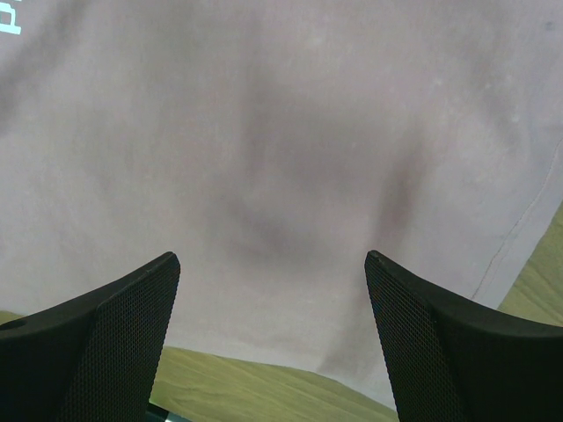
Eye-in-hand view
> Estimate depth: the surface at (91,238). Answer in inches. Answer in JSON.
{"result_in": 8.1}
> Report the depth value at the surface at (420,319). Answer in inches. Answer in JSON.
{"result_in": 3.6}
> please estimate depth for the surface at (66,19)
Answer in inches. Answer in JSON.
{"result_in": 6.3}
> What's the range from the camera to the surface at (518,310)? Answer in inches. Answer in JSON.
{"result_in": 9.2}
